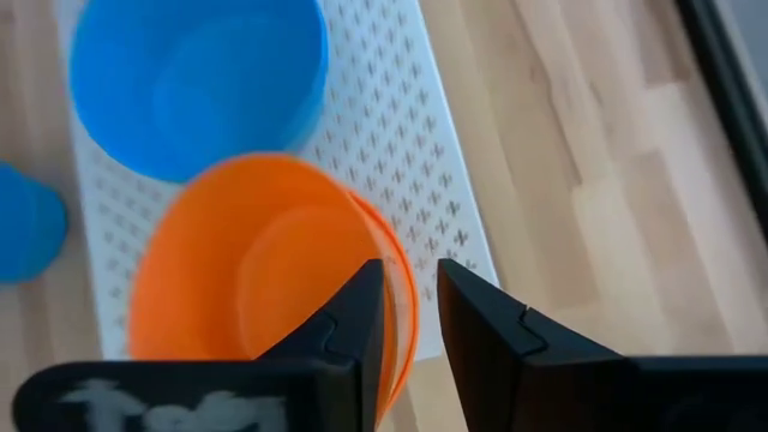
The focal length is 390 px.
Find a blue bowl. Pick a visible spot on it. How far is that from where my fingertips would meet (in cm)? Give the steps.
Where the fingertips would meet: at (420, 281), depth: about 10.9 cm
Blue bowl: at (198, 72), depth: about 21.7 cm
Forward = object depth - fingertip depth = 21.7 - 10.9 = 10.8 cm
Right of the fingertips: about -11.4 cm
Down from the fingertips: about -9.8 cm
Straight-line distance = sqrt(forward^2 + right^2 + down^2) = sqrt(10.8^2 + (-11.4)^2 + (-9.8)^2) = 18.5 cm
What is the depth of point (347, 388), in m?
0.048
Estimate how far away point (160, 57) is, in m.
0.214
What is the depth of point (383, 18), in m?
0.225
